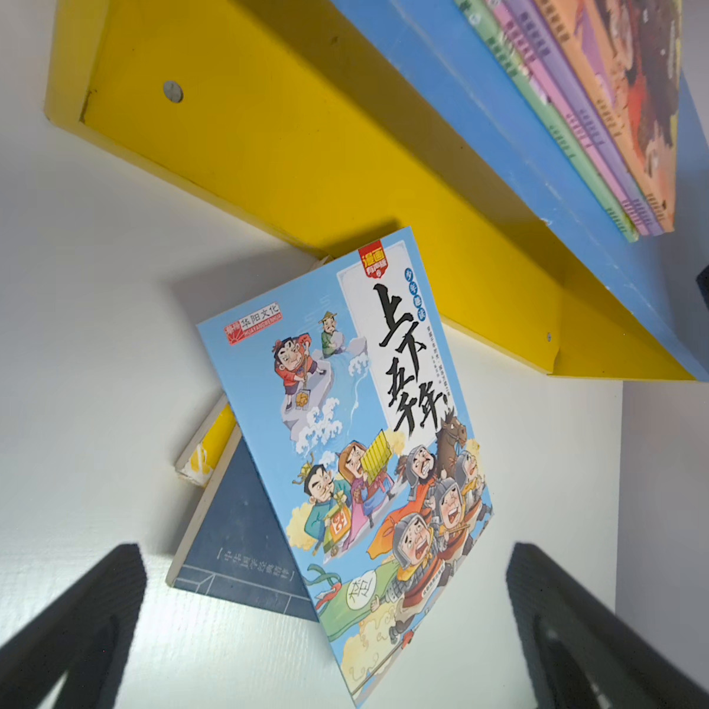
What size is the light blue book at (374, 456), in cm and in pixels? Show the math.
True size ≈ 23.4 cm
Edge pixels: (303, 276), (433, 604)
Size in pixels = √((433 − 303)² + (604 − 276)²) = 353 px
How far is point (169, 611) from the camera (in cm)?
19.5
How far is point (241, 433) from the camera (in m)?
0.200
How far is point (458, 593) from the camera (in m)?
0.344
